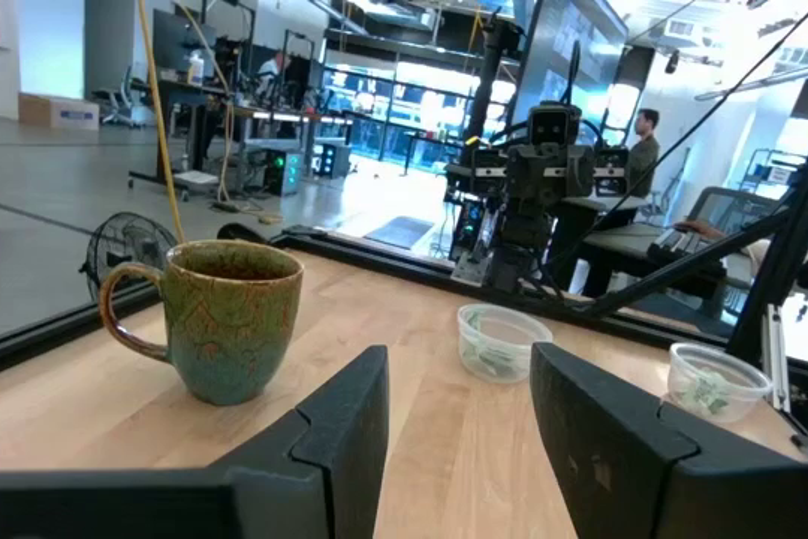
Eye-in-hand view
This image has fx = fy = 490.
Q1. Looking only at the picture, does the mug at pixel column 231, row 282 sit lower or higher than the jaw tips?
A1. Higher.

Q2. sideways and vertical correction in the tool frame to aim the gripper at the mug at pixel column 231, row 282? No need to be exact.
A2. 14 centimeters left, 7 centimeters down.

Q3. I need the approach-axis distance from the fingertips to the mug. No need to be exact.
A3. 22 centimeters.

